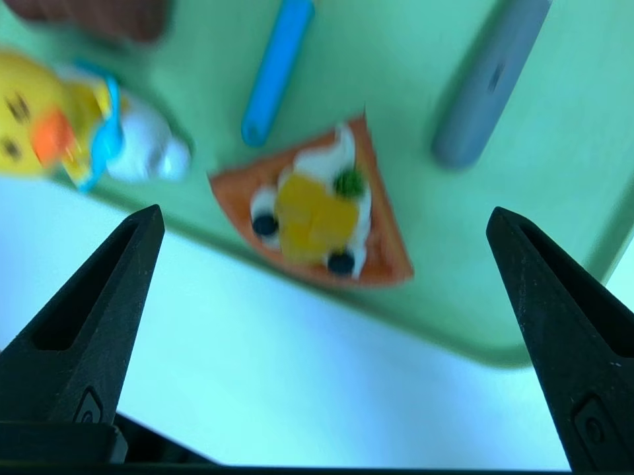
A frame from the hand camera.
Seen from the camera, the surface at [398, 105] lies further off than the surface at [577, 434] by about 14.1 cm.
The depth of the waffle wedge at [317, 211] is 19.6 cm.
The Euclidean distance from the waffle wedge at [317, 211] to the surface at [389, 289] measures 7.3 cm.
